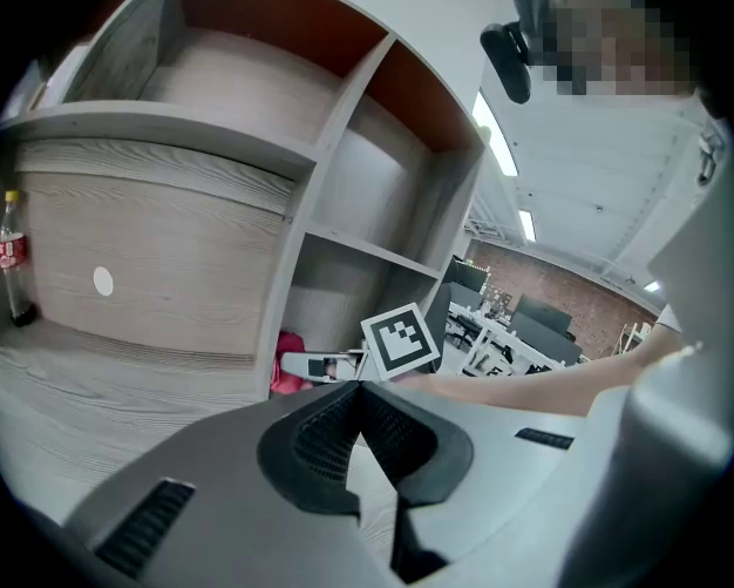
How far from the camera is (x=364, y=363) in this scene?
173mm

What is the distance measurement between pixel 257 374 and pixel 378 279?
31.0 centimetres

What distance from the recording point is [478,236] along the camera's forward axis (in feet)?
15.064

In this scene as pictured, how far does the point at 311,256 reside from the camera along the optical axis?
30.4 centimetres

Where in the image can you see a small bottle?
[11,262]

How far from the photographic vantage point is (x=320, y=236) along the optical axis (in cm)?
17.0

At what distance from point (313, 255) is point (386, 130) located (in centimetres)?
28.0

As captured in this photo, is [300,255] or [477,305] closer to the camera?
[300,255]

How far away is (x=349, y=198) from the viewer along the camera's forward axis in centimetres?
29.4

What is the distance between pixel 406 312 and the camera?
19.1 cm

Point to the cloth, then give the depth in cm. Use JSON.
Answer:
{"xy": [289, 345], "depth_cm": 22.2}

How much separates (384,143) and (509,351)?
3532 mm

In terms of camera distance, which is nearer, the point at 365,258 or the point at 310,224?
the point at 310,224

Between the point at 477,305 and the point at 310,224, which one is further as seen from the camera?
the point at 477,305

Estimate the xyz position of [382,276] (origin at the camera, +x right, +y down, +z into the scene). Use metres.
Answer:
(0.037, -0.041, 0.412)

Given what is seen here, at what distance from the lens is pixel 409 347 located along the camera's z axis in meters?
0.175

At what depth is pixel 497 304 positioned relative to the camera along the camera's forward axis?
79.46 inches

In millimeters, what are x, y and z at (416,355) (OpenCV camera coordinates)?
(51, 62, 171)

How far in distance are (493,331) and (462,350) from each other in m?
1.594
